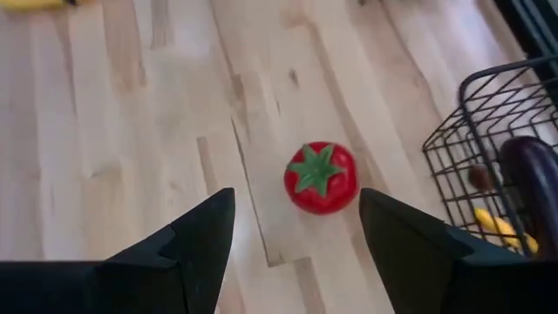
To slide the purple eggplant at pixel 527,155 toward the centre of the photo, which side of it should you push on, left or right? right
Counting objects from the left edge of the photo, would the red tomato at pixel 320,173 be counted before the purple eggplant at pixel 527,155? yes
